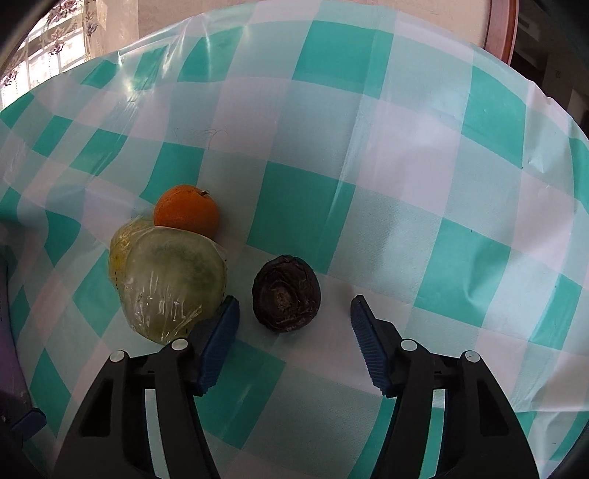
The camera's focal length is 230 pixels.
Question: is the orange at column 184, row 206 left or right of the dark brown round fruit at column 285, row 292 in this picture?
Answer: left

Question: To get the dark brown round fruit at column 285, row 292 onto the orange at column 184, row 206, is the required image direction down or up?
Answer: up

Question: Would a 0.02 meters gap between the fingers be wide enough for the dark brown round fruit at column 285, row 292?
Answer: no

